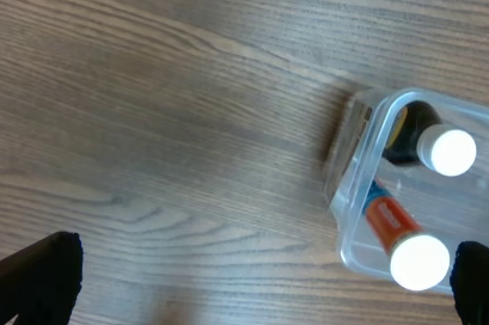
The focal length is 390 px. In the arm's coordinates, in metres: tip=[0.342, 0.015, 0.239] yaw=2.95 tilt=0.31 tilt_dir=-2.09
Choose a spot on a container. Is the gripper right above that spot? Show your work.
Container: at (360, 159)
Spot straight below the gripper: (235, 109)
Offset right in the image ≈ 0.084 m
Offset up in the image ≈ -0.022 m
Image right, in the arm's axes = (cos(yaw), sin(yaw)) = (cos(2.95), sin(2.95)) = (-0.982, 0.190)
Image up, in the arm's axes = (-sin(yaw), cos(yaw)) = (-0.190, -0.982)
Move = offset right * image right + offset up * image up = 0.084 * (-0.982, 0.190) + (-0.022) * (-0.190, -0.982) = (-0.078, 0.038) m
Target = tip + move = (0.342, 0.015) + (-0.078, 0.038) = (0.264, 0.053) m
Length of the move = sqrt((-0.078)^2 + 0.038^2) = 0.087 m
Lined up (within 0.02 m)? 0.087 >= 0.02, so no
